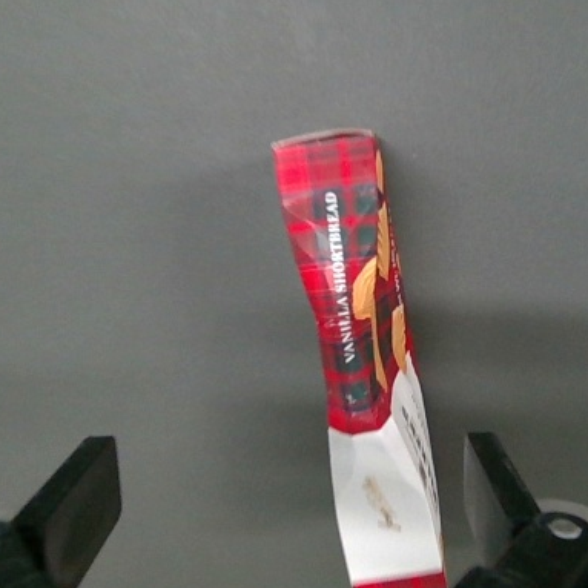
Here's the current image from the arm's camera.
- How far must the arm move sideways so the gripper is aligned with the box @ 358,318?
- right: 2.4 centimeters
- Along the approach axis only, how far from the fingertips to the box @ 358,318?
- 9.4 centimeters
